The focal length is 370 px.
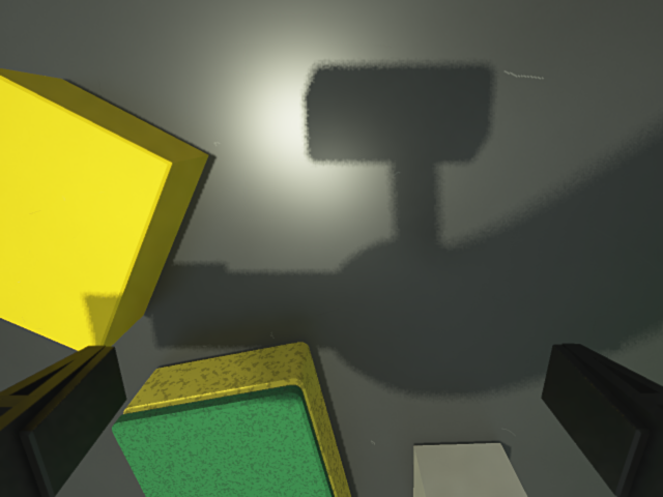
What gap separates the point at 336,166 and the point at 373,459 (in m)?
0.129

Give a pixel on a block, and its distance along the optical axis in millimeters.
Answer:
(84, 209), 100 millimeters

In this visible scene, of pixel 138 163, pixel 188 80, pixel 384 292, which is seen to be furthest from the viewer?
pixel 384 292

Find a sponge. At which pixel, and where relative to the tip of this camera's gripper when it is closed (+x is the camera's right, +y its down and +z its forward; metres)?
(233,429), offset (-0.032, 0.029, 0.030)

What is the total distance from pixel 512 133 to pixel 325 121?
60 millimetres

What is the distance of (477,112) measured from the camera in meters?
0.117

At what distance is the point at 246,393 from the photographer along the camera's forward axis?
0.120 meters

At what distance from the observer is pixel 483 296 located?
137 mm

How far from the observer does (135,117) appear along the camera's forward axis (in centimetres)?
11.9

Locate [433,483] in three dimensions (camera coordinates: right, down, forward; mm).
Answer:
(39, 90, 142)

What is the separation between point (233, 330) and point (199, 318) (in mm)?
14

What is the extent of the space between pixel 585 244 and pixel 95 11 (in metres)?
0.176

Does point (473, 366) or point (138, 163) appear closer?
point (138, 163)

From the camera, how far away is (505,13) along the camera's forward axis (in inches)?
4.27

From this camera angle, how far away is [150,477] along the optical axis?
12.7 cm

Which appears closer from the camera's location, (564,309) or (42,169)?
(42,169)

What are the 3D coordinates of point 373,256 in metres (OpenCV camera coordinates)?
(0.015, 0.003, 0.133)

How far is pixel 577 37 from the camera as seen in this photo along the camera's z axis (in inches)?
4.33

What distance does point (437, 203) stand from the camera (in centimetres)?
12.7
